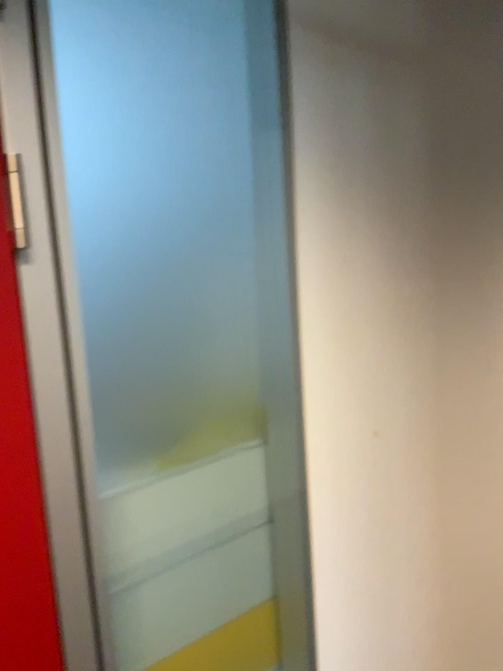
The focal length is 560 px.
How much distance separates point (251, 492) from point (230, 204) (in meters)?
0.59

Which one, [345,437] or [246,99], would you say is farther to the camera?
[345,437]

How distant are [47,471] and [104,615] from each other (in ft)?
0.97

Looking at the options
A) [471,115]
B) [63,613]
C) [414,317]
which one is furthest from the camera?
[471,115]

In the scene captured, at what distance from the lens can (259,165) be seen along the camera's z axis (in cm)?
110

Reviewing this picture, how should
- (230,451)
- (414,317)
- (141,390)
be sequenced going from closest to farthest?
(141,390), (230,451), (414,317)

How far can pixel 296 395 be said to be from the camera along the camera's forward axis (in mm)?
1158

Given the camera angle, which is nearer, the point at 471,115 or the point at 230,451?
the point at 230,451

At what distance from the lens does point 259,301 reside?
1.14 m

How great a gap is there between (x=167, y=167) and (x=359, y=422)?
666 millimetres

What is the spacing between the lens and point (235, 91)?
1076 millimetres

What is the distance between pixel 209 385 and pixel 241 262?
0.25 meters

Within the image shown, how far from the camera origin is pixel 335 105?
113 centimetres

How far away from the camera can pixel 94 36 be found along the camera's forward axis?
0.90 meters

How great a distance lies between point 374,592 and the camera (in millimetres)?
1323

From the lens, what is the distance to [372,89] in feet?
3.93

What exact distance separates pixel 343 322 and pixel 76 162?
60cm

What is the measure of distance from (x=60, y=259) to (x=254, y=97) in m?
0.53

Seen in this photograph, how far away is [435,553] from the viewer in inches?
59.5

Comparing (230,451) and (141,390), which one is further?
(230,451)

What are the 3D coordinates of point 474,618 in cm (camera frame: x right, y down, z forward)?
(69, 89, 173)

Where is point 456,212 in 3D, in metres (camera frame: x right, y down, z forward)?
(0.55, -0.31, 1.50)

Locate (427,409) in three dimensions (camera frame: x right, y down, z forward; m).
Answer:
(0.45, 0.20, 1.43)
